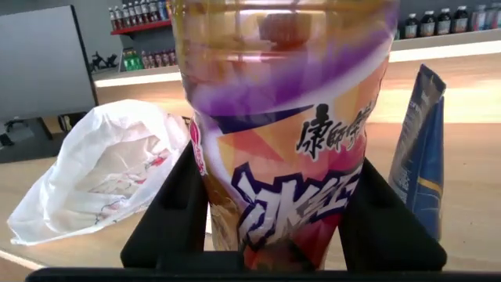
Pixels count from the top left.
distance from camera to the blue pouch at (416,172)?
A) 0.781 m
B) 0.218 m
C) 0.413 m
B
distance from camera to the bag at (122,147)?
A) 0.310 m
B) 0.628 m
B
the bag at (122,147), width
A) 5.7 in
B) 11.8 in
B
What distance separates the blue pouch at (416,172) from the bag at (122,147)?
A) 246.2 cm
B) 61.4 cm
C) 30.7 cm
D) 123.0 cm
B
